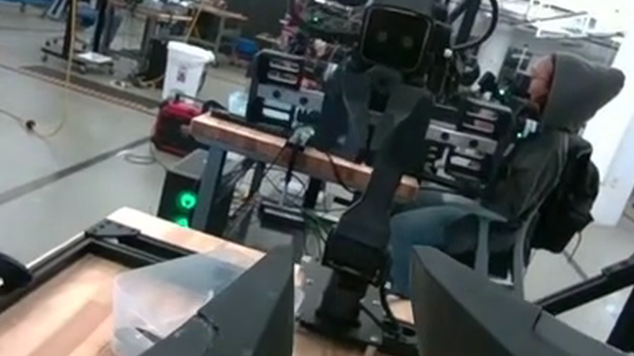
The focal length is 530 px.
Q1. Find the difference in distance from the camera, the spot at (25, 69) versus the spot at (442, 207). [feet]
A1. 10.9 feet behind.

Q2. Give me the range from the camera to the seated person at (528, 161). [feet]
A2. Roughly 5.7 feet from the viewpoint.

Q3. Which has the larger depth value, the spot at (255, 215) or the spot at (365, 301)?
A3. I think the spot at (255, 215).

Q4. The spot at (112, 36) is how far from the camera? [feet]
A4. Approximately 18.0 feet.

